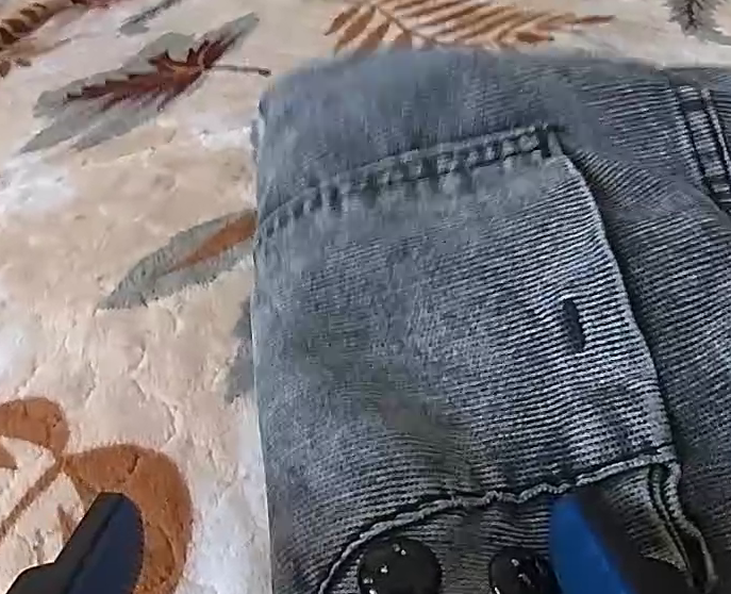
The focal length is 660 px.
Q1. Estimate depth: the spot at (596, 412). (Unit: centimetres)
A1. 12

Q2. If you measured from the camera, how much farther would the spot at (372, 304) be than the spot at (446, 507)? (Unit: centimetres)
A2. 3

Q3. whats closer to the camera the spot at (161, 464) or the spot at (640, 366)
A3. spot at (640, 366)

Q4. Could you check if the spot at (605, 279) is closer to the camera than 29 cm?
A4. yes

